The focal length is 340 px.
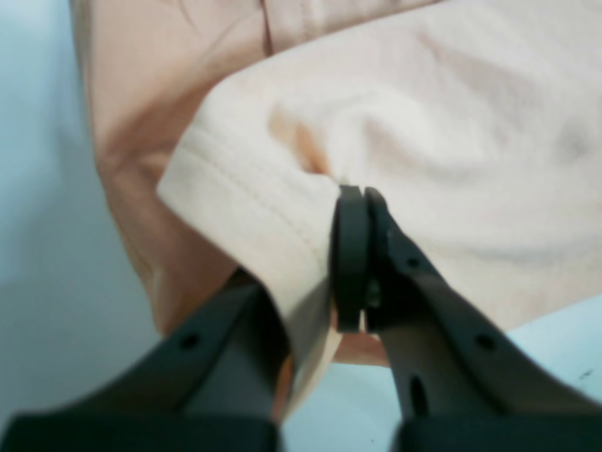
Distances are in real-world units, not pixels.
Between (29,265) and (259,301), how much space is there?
0.395ft

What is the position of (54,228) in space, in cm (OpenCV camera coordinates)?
(-9.8, 0.1, 14.9)

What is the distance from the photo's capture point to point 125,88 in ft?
0.412

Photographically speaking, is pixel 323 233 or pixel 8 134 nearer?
pixel 323 233

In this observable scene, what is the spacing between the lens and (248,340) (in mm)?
75

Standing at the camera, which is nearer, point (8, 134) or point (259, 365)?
point (259, 365)

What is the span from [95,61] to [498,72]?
14.8cm

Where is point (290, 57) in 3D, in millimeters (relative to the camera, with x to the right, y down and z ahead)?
(-3, -61, 125)

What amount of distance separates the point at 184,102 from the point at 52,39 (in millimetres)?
63

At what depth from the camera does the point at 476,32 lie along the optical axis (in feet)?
0.419

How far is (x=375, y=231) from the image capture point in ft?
0.313

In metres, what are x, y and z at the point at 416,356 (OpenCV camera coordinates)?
(0.027, 0.031, 0.076)

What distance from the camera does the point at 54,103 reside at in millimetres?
145

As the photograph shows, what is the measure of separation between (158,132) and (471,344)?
119mm

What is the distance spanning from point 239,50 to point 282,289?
90mm

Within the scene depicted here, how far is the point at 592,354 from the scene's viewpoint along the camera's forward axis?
0.152 m

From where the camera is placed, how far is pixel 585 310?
148mm

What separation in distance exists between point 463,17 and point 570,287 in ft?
0.414

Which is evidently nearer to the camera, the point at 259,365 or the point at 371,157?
the point at 259,365

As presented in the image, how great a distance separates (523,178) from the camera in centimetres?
13.3

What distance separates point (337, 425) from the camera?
0.507 feet
